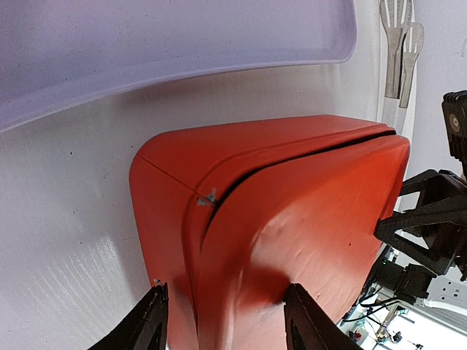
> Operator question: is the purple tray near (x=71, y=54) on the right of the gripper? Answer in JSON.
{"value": false}
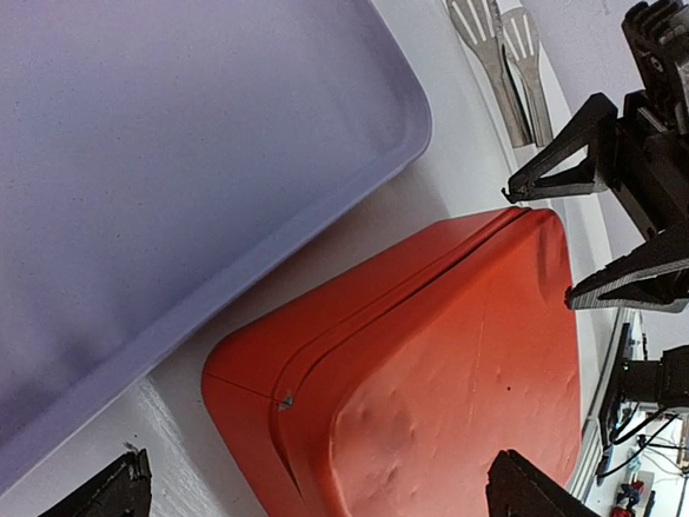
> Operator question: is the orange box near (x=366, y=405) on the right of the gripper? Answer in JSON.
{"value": true}
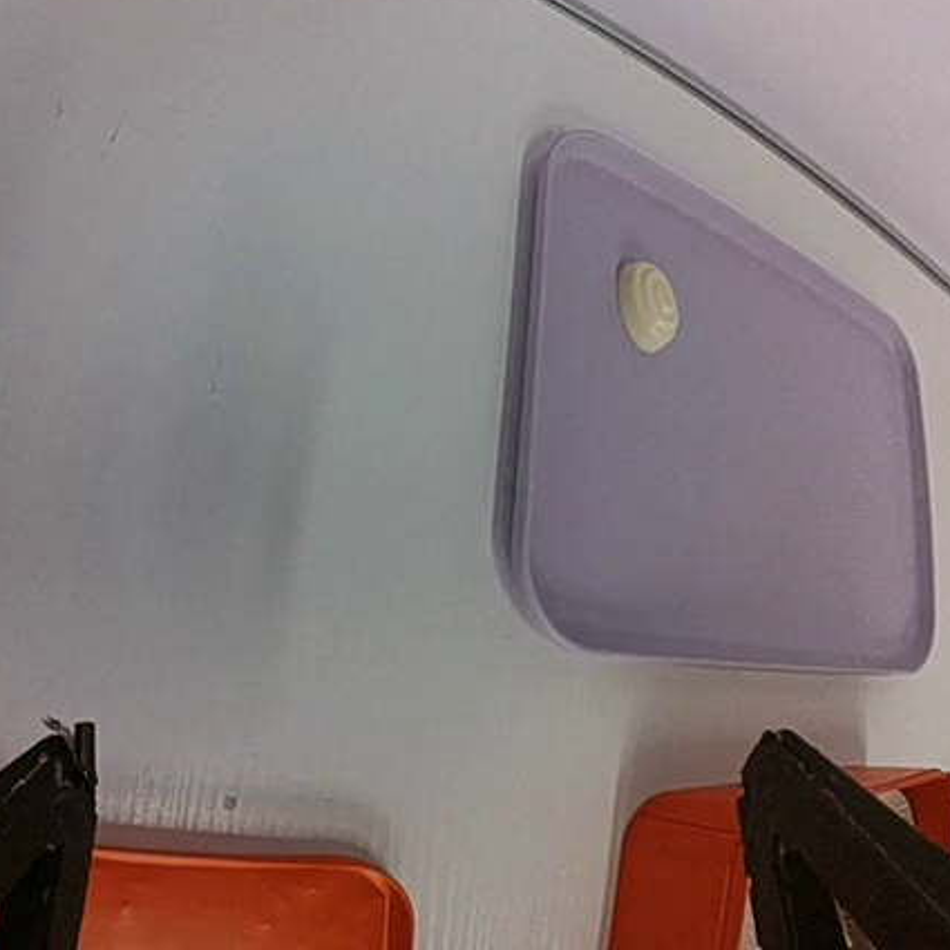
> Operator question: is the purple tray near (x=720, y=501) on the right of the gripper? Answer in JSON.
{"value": true}
